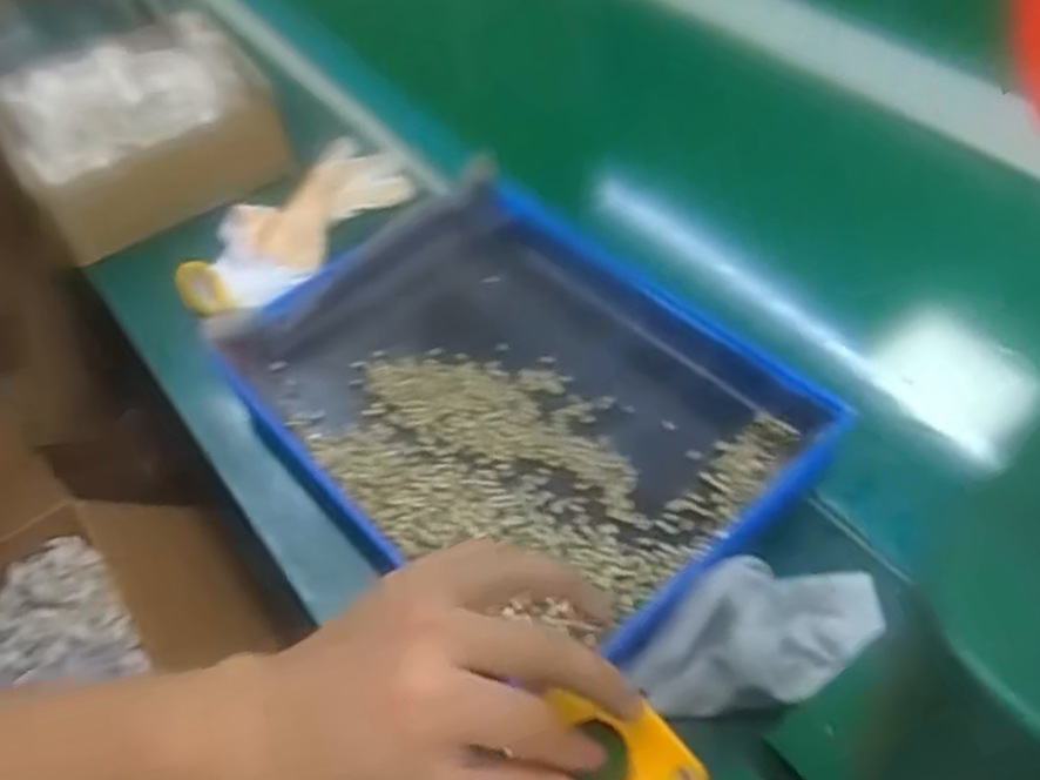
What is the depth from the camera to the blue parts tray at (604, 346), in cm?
52.4
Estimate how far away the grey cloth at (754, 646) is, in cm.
42.1
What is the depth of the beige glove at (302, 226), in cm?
68.0
